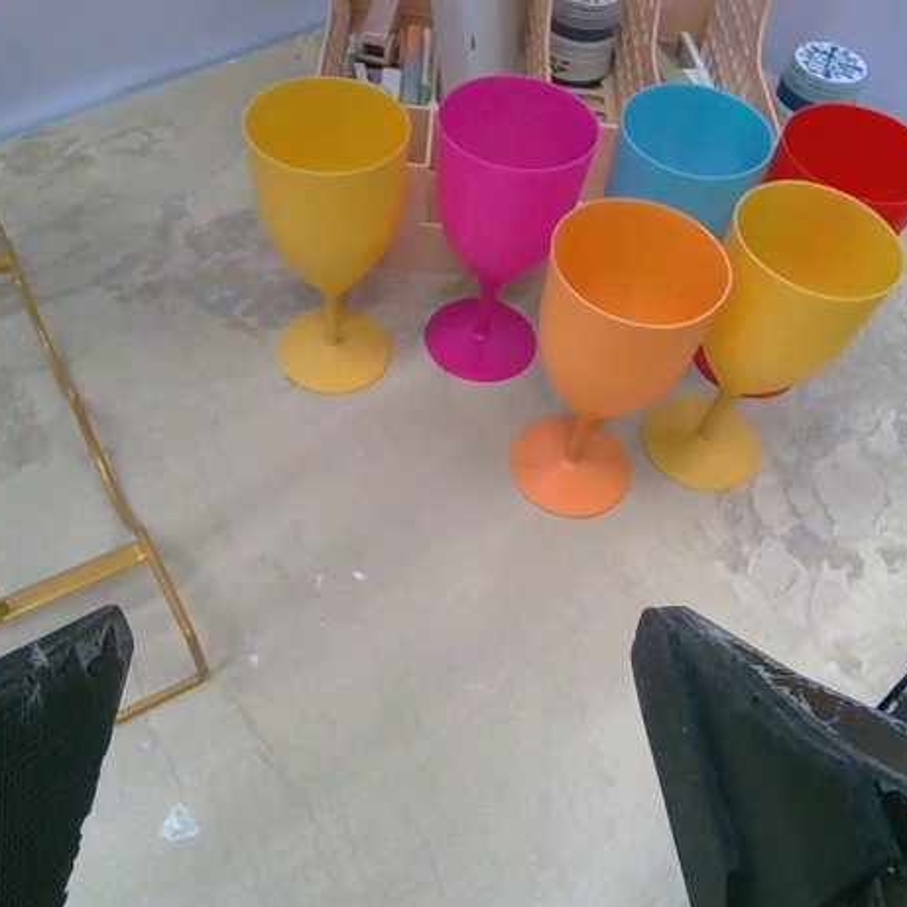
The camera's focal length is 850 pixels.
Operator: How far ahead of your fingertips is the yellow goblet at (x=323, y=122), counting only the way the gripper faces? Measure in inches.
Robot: approx. 14.4in
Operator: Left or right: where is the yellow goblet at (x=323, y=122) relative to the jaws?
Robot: left
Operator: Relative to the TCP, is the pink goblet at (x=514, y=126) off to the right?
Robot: yes
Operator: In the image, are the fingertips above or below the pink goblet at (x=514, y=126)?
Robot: below
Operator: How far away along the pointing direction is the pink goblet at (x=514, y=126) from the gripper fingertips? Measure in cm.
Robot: approx. 37.7cm
